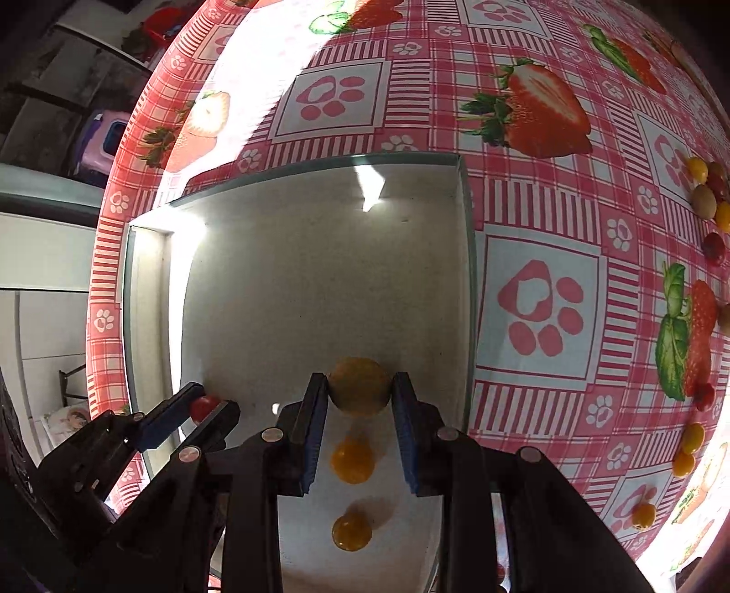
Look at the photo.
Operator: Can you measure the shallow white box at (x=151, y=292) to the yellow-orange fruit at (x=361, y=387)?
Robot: It comes to 17.0 centimetres.
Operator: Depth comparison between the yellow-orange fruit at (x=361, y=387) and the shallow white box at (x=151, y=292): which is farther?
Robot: The shallow white box, it's more distant.
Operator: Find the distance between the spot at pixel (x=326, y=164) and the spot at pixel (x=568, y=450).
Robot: Approximately 18.3 centimetres.
